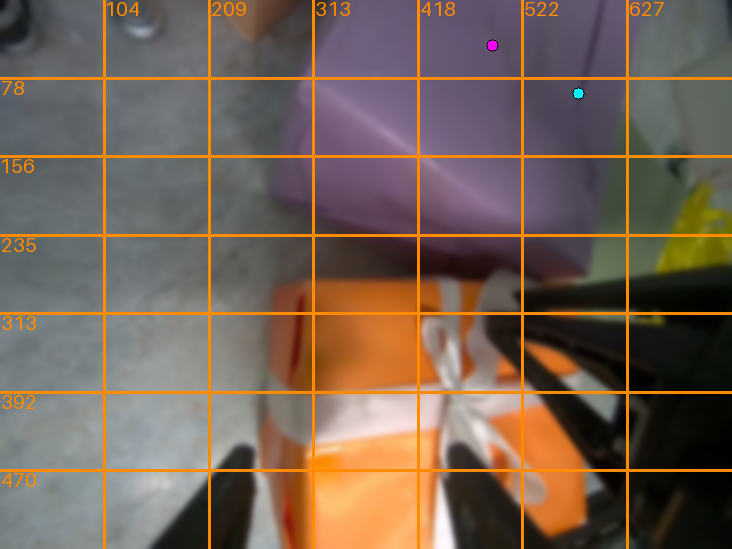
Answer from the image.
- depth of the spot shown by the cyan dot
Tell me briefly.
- Estimated at 0.173 m.
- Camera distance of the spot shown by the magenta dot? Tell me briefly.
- 0.149 m.
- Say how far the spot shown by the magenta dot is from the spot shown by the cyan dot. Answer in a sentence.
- I get 0.060 m.
